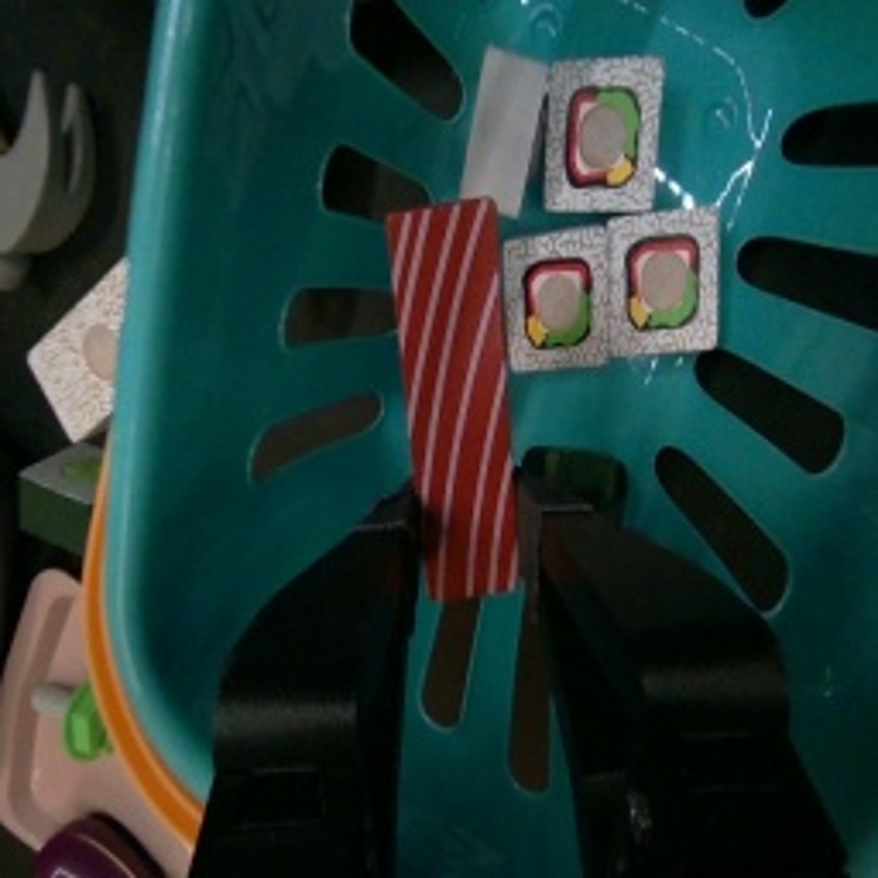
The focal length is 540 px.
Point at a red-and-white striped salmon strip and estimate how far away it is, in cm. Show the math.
Position in the image: (457, 399)
Edge pixels: (407, 406), (506, 396)
Span in pixels = sqrt((506 - 407)^2 + (406 - 396)^2) = 100 px
True span ≈ 2.3 cm
Distance = focal length * true span / span in pixels = 540 * 2.3 / 100 = 12.4 cm
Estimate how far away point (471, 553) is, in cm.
13.4
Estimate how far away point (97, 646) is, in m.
0.13
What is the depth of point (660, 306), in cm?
17.5
